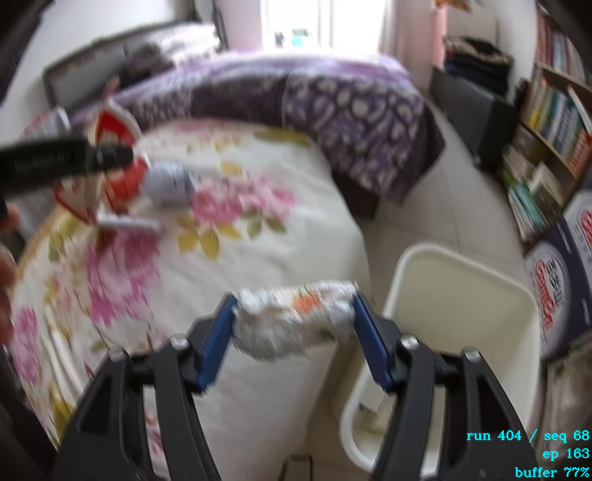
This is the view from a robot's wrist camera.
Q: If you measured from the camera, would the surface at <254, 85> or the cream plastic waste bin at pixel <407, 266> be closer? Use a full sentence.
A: Looking at the surface at <254, 85> and the cream plastic waste bin at pixel <407, 266>, the camera sits closer to the cream plastic waste bin at pixel <407, 266>.
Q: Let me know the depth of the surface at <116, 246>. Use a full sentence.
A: From the viewpoint of this photo, the surface at <116, 246> is 23.2 cm away.
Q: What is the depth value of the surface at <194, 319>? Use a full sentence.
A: The camera is separated from the surface at <194, 319> by 17.9 cm.
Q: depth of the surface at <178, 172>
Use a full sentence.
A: The distance from the camera to the surface at <178, 172> comes out to 24.6 cm.
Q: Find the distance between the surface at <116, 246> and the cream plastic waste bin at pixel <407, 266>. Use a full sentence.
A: A string stretched from the surface at <116, 246> to the cream plastic waste bin at pixel <407, 266> would measure 35.1 cm.
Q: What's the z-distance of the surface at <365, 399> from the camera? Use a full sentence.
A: The estimated depth of the surface at <365, 399> from the camera is 28.4 cm.
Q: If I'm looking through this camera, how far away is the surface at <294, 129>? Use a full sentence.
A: The camera sees the surface at <294, 129> at a depth of 43.3 cm.
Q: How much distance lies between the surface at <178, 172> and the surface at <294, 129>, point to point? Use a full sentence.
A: From the surface at <178, 172> to the surface at <294, 129> it is 27.6 cm.
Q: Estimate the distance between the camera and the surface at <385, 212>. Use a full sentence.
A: From the viewpoint of this photo, the surface at <385, 212> is 62.6 cm away.
